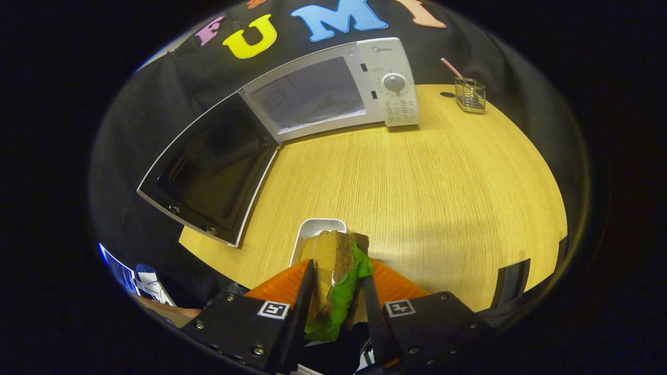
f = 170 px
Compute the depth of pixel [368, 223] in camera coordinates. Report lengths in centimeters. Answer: Close to 24.4 cm.
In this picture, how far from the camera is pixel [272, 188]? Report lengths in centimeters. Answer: Looks like 37.4 cm.
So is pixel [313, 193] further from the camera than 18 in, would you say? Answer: No.
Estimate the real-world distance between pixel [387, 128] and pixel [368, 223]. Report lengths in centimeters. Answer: approx 25.8 cm
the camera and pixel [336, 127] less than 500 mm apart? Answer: Yes.
